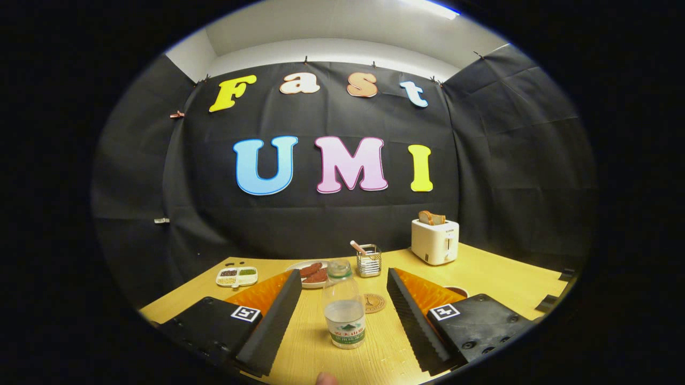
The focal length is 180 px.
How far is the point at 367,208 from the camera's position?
32.46 inches

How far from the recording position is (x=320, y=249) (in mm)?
770

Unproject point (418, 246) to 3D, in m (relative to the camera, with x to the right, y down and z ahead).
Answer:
(0.285, 0.220, 0.648)

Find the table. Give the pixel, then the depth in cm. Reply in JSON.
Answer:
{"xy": [481, 278], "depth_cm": 37.6}

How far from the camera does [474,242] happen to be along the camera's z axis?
0.962m

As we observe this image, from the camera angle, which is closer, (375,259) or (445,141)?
(375,259)

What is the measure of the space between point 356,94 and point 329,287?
1.090 meters

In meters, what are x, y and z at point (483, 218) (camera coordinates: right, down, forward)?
(0.912, 0.150, 0.916)

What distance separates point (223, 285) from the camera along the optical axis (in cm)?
38.6

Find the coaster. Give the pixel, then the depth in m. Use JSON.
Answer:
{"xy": [374, 302], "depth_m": 0.352}

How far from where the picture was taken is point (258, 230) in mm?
716

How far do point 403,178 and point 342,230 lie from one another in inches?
17.65

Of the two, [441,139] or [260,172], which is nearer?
[260,172]

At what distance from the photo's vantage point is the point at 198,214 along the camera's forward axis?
0.660 meters

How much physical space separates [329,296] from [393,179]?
77.3 cm

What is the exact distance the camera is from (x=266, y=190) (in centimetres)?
72.1

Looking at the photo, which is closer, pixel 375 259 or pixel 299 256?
pixel 375 259

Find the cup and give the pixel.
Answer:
(456,291)

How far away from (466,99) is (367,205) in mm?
1263

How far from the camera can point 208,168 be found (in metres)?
0.657
